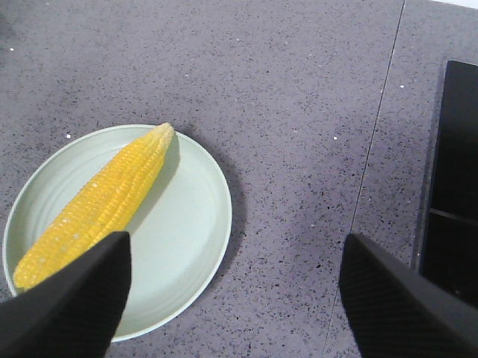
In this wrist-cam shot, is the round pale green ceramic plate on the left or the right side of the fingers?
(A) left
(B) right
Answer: A
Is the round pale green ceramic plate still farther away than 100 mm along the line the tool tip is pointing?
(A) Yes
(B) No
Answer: A
